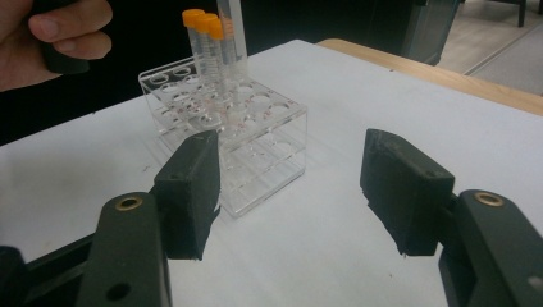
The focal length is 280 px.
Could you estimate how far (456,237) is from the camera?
0.226 feet

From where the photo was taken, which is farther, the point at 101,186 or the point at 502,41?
the point at 502,41

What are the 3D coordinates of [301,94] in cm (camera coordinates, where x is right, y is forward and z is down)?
(4.1, 37.5, -8.0)

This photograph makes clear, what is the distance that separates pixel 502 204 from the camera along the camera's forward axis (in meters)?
0.066

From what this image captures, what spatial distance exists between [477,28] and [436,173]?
3.365 meters

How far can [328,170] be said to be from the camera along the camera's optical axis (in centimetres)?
26.4

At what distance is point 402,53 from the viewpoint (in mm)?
1419

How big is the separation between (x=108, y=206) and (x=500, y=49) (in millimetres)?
2953

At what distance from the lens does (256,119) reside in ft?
0.693

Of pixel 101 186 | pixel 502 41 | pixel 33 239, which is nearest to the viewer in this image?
pixel 33 239

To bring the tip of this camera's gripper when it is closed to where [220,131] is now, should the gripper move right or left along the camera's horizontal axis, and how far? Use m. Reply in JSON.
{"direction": "left", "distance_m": 0.046}

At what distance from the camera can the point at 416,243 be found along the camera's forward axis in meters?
0.079

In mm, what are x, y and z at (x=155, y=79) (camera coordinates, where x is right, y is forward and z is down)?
(-113, 271, -72)

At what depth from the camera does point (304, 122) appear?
327 millimetres

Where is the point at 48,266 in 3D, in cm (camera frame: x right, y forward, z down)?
(-5.0, 6.2, 2.5)

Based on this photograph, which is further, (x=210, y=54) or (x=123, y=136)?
(x=123, y=136)

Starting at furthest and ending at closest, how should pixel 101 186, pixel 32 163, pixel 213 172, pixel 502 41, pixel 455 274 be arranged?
pixel 502 41 → pixel 32 163 → pixel 101 186 → pixel 213 172 → pixel 455 274

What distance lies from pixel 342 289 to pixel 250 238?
0.242 feet

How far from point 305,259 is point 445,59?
243.0 cm

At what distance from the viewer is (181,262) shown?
19.9cm

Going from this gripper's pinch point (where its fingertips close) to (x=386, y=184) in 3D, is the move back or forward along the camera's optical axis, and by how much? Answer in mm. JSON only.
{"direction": "back", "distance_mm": 24}

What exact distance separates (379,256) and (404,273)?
0.018 metres

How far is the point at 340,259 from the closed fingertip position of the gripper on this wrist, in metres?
0.116

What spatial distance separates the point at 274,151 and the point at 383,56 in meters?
0.347

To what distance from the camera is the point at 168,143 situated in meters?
0.303

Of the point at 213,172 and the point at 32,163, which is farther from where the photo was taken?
the point at 32,163

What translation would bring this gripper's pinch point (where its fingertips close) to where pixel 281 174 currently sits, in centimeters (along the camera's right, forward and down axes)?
(0.0, 14.7, 1.3)
